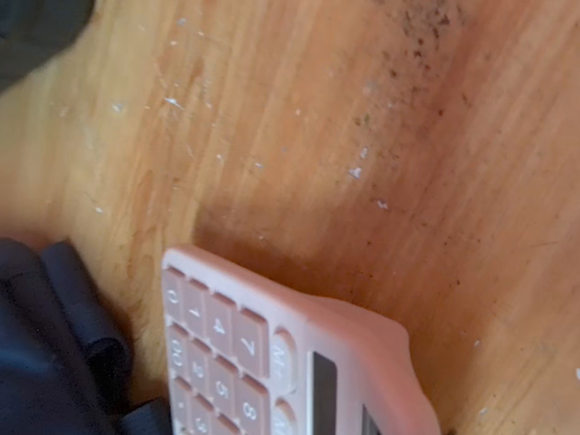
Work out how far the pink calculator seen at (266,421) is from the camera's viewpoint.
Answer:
13.3 cm
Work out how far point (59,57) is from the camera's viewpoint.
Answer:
28.8 cm
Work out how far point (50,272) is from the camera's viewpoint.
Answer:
27.7 cm
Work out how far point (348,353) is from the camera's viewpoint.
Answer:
9.9 cm
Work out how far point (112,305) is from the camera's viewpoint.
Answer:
27.2 cm
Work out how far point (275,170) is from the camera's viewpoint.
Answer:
18.2 cm
